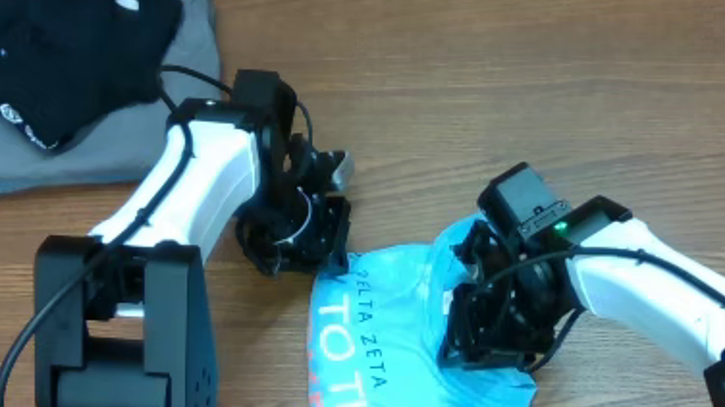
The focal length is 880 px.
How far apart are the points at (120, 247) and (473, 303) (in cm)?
35.2
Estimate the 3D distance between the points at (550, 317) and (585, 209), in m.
0.133
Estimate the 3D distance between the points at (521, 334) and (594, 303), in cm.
15.3
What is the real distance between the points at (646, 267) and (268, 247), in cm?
40.5
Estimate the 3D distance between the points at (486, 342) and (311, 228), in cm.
20.0
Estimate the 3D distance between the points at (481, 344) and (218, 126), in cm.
28.9
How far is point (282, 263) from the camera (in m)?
0.852
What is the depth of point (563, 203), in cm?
73.2
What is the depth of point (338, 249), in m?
0.830
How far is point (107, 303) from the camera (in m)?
0.552
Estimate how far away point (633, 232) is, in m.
0.629
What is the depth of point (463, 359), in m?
0.816
